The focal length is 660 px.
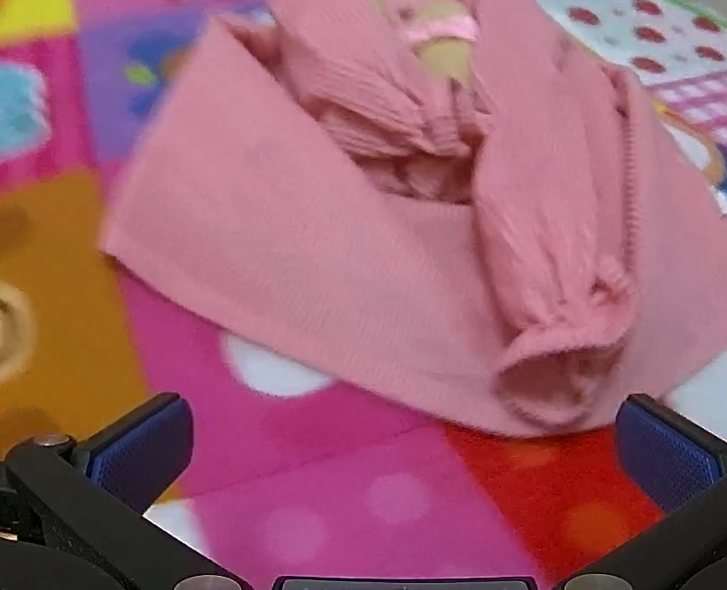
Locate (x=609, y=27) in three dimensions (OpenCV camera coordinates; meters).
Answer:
(0.221, -0.239, 0.536)

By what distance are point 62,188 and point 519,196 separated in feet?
0.74

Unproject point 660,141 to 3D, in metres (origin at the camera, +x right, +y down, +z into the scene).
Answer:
(0.166, -0.084, 0.339)

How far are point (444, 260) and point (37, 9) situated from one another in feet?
1.34

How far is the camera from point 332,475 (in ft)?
0.77

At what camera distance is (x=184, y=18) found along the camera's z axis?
0.46 metres

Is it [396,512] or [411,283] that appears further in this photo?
[411,283]

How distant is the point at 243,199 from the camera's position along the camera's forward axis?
11.54 inches

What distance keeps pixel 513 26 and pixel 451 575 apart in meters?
0.31

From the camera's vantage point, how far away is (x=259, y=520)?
218mm

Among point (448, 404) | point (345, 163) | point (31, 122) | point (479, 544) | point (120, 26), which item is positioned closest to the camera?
point (479, 544)

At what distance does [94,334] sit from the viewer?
25.8 cm

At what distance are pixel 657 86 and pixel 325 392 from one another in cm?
38.1

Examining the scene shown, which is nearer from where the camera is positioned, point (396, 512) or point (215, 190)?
point (396, 512)

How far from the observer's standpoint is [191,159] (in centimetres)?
30.8

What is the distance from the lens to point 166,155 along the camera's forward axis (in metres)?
0.31

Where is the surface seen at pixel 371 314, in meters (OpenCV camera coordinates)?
(0.003, 0.008, 0.265)

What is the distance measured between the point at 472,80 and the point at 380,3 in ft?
0.34

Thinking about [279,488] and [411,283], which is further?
[411,283]

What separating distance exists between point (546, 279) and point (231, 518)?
14.2cm

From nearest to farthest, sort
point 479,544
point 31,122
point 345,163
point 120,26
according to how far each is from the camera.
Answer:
point 479,544 → point 345,163 → point 31,122 → point 120,26

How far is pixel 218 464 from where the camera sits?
231 millimetres

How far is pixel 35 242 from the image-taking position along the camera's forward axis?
0.29 meters
